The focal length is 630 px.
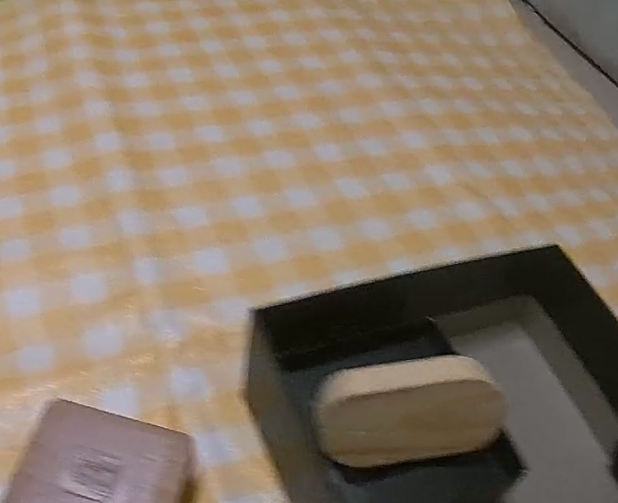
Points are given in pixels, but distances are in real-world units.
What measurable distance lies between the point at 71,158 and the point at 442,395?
297 millimetres

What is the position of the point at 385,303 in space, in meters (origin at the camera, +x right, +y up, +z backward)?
(0.039, -0.026, -0.323)

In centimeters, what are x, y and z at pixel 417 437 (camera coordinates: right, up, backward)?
(5.0, -8.2, -27.4)

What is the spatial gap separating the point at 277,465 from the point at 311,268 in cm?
13.8

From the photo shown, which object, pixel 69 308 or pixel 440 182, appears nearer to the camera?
pixel 69 308

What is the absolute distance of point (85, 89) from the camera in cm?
46.1

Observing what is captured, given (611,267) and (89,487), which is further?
(611,267)

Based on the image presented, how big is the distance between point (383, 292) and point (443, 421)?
75 millimetres

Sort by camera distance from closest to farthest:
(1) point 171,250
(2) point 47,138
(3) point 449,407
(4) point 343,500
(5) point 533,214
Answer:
(4) point 343,500
(3) point 449,407
(1) point 171,250
(2) point 47,138
(5) point 533,214

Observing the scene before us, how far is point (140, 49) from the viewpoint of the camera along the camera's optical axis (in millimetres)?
519

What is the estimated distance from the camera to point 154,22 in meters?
0.551

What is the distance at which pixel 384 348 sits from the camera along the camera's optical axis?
12.79 inches

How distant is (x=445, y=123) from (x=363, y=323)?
0.882ft

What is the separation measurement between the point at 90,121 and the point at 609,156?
47.1 cm

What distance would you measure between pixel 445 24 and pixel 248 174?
0.353m

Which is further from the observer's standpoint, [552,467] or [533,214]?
[533,214]

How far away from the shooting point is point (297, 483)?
268 mm

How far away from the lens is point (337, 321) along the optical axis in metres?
0.314

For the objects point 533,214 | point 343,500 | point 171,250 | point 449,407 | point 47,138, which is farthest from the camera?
point 533,214

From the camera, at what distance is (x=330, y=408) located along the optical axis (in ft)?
0.897

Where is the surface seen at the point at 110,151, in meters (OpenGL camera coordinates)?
(-0.136, 0.074, -0.425)

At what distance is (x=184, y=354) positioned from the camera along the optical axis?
1.098ft

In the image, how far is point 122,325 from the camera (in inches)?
13.33
